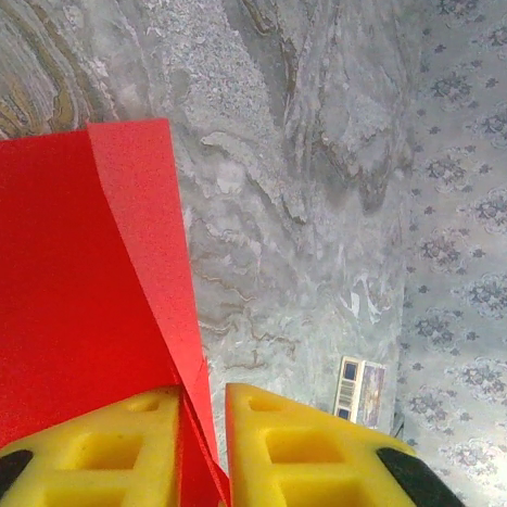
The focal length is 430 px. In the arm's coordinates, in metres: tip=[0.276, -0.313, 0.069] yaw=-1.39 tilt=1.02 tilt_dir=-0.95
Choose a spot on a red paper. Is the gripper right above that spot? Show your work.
Red paper: pixel (47, 290)
Spot straight below the gripper: (92, 373)
Error right in the picture: about -0.010 m
Error up in the picture: about 0.023 m
Picture right, in the arm's axes = (cos(yaw), sin(yaw)) = (cos(-1.39), sin(-1.39)) = (0.180, -0.984)
Picture up, in the arm's axes = (-sin(yaw), cos(yaw)) = (0.984, 0.180)
Move = error right * picture right + error up * picture up = -0.010 * (0.180, -0.984) + 0.023 * (0.984, 0.180) = (0.021, 0.014) m
Target = tip + move = (0.276, -0.313) + (0.021, 0.014) = (0.297, -0.299) m
Distance to move = sqrt(0.021^2 + 0.014^2) = 0.025 m
Lined up (within 0.02 m)? 0.025 >= 0.02, so no
